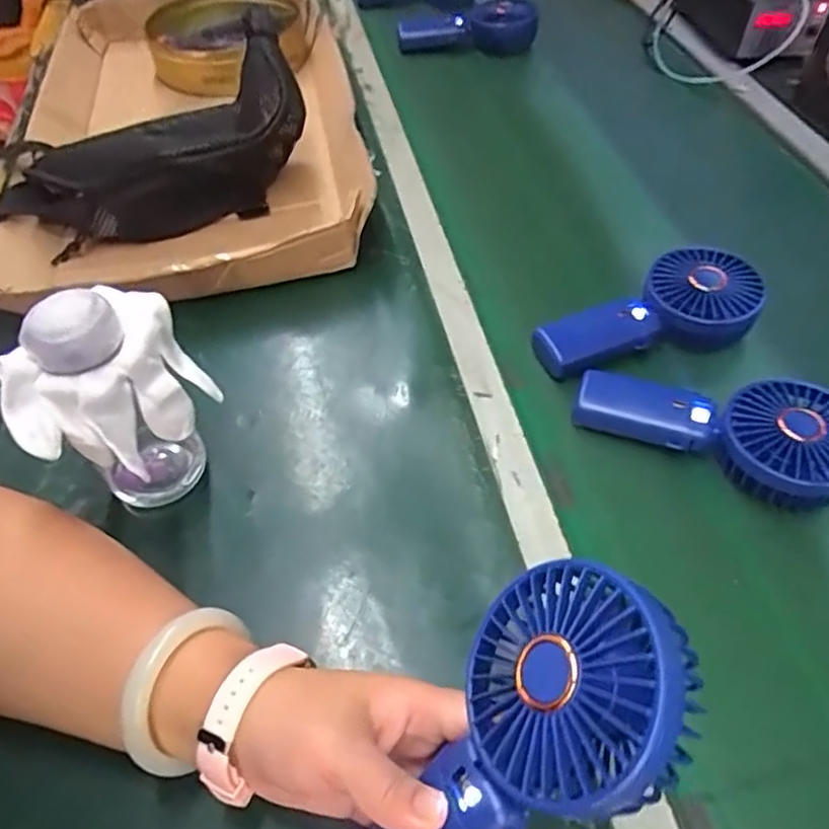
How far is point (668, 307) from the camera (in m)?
0.488
